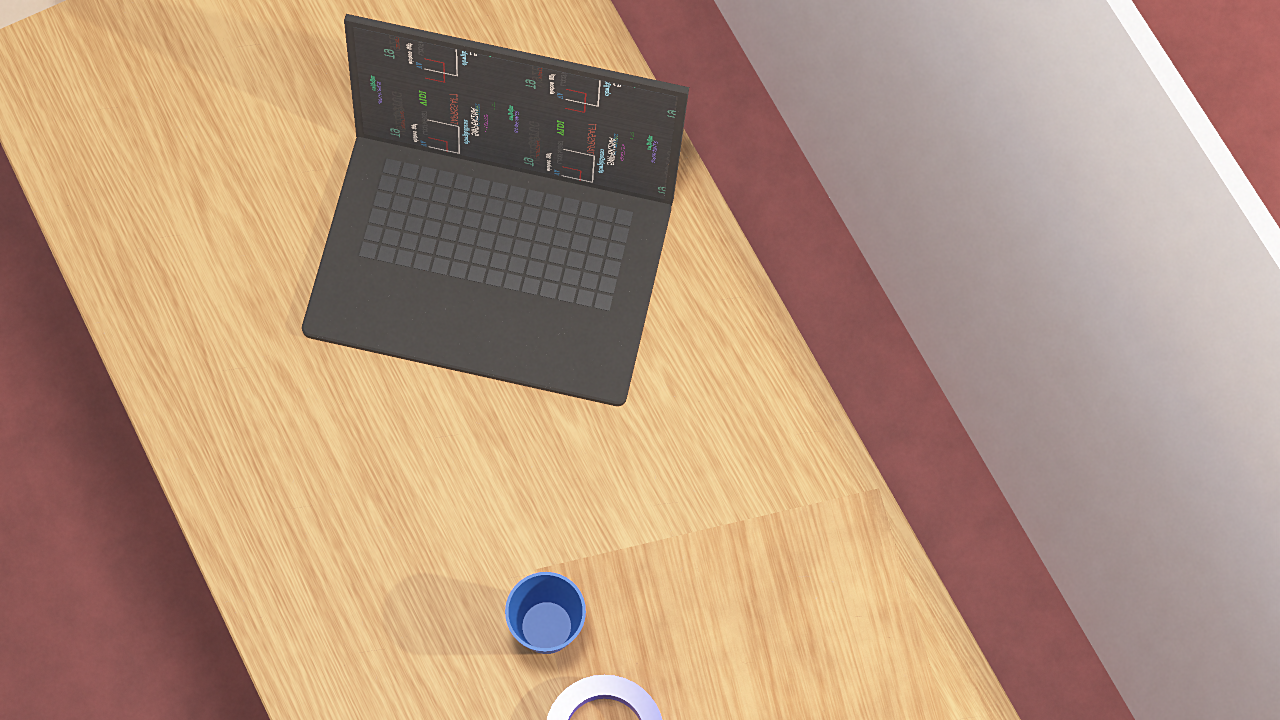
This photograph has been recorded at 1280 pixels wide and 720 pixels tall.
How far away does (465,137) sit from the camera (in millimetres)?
2225

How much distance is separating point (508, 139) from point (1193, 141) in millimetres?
688

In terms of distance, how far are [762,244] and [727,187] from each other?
0.097m

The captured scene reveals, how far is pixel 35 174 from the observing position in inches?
89.00

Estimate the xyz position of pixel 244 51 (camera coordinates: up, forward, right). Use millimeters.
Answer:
(328, 2310, -420)

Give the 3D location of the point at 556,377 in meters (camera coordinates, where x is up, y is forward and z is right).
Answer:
(-0.018, 2.193, -0.084)

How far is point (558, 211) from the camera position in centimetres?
224.9

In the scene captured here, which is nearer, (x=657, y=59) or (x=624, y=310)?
(x=624, y=310)

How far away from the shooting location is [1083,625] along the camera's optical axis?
2846mm

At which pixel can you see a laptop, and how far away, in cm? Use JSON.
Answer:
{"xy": [498, 211], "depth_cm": 224.6}

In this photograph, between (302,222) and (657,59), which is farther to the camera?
(657,59)

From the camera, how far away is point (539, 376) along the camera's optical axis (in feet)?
7.195

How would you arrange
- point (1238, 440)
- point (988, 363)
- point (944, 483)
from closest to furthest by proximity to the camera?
point (1238, 440)
point (988, 363)
point (944, 483)

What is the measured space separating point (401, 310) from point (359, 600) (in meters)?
0.299

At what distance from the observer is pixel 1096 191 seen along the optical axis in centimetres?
216.7

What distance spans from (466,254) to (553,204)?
0.344ft

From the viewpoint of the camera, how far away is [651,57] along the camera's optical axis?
3.100m

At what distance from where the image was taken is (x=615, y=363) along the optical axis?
219.9 centimetres
